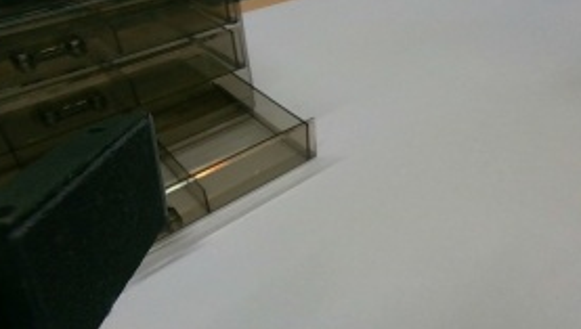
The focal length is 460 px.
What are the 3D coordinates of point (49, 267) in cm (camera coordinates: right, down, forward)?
(-3.2, 1.4, 6.6)

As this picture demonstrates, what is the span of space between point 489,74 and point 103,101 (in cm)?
29.7

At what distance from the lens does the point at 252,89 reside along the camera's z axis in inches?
12.71

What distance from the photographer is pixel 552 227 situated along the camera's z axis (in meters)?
0.231

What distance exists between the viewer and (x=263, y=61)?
1.389 ft

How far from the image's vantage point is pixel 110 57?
27.4 cm

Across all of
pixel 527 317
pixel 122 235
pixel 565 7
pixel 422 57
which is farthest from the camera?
pixel 565 7

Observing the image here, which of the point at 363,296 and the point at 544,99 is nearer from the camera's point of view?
the point at 363,296

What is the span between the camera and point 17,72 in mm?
252

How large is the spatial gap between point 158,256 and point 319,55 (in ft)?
0.825

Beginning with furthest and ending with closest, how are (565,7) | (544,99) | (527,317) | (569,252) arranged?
(565,7) → (544,99) → (569,252) → (527,317)

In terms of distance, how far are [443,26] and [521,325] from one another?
0.355m

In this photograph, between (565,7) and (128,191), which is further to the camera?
(565,7)

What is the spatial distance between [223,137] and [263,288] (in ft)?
0.437

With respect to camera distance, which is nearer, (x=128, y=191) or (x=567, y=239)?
(x=128, y=191)

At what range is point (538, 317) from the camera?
19.2 centimetres

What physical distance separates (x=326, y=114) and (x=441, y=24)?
213 millimetres

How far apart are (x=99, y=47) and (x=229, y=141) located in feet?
0.323

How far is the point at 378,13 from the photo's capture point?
0.505 meters

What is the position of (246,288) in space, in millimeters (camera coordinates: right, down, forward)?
(-20, 60, 226)

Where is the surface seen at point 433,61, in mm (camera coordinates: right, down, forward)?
(130, -93, 398)

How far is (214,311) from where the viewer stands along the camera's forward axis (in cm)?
21.8

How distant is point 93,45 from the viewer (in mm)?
266
